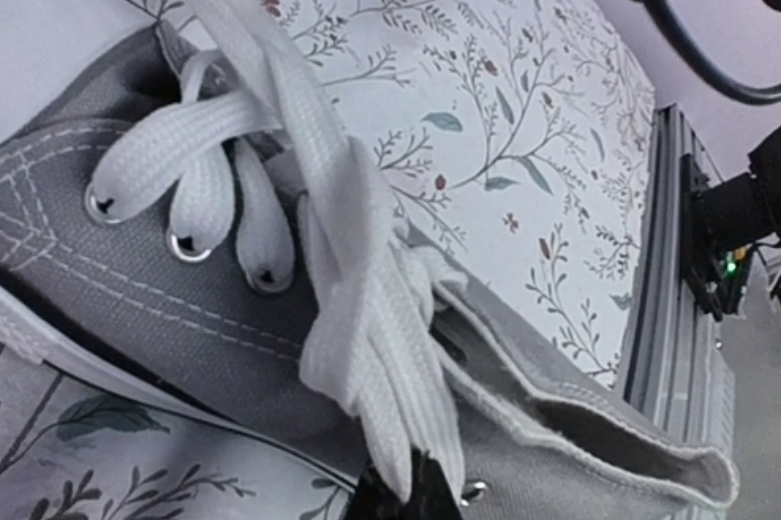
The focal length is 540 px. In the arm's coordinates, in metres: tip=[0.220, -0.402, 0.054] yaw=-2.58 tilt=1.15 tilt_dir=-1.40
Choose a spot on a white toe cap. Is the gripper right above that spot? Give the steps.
White toe cap: pixel (2, 24)
Spot straight below the gripper: (278, 482)
Gap right in the picture ≈ -0.096 m
Gap up in the picture ≈ 0.067 m
Picture right, in the arm's axes = (cos(yaw), sin(yaw)) = (cos(-2.58), sin(-2.58)) = (-0.846, -0.533)
Picture up, in the arm's axes = (-sin(yaw), cos(yaw)) = (0.533, -0.846)
Move = gap right · picture right + gap up · picture up = -0.096 · (-0.846, -0.533) + 0.067 · (0.533, -0.846) = (0.117, -0.006) m
Target = tip + move = (0.220, -0.402) + (0.117, -0.006) = (0.337, -0.408) m
Distance to move = √(0.117² + (-0.006)²) = 0.117 m
Lined up (within 0.02 m)? 0.117 ≥ 0.02, so no
